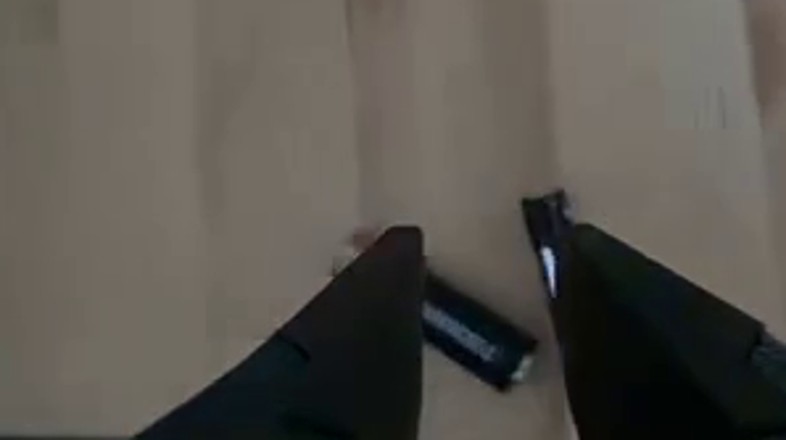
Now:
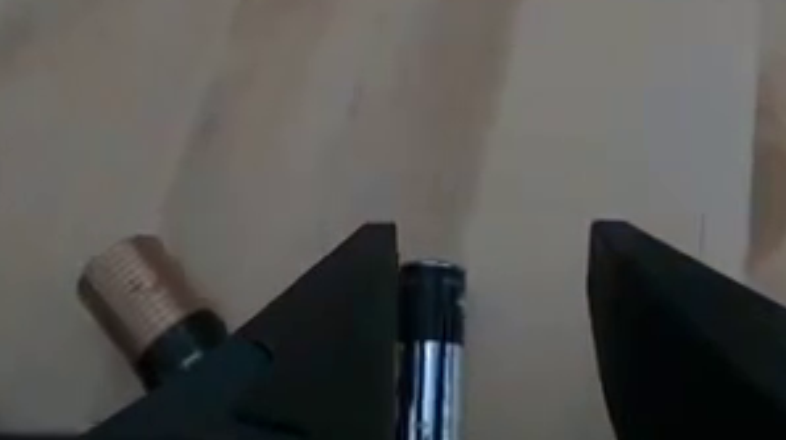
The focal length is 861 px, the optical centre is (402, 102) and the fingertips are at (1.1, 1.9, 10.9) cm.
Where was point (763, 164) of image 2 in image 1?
[756, 36]
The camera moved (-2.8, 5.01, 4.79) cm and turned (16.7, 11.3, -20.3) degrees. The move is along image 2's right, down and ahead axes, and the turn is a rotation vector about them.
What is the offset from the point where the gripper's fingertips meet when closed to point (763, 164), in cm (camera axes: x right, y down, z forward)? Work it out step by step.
Match in image 1: (756, 36)
Lens distortion: small
With the camera's turn undone = (756, 36) rotated by (-16.7, -11.3, 20.3) degrees = (539, 379)
Disparity in x = 539 - 763 = -224 px
Pixels from centre = 539 - 402 = 137 px
Depth = (focal length * move right - pixels from centre * move ahead) / disparity = (861 * (-2.8) - 137 * 4.79) / (-224) = (-2410.8 - 656.23) / (-224) = -3067.03 / (-224) = 13.7 cm
Right of the camera = (x - centre x) * depth / focal length = (763 - 402) * 13.7 / 861 = 5.7 cm
Down from the camera = (y - centre y) * depth / focal length = (164 - 102) * 13.7 / 861 = 1.0 cm
Offset = (right, down, depth) - fingertips = (5.7, 1.0, 13.7) - (1.1, 1.9, 10.9) = (4.6, -0.9, 2.8) cm
Between the fingers? no
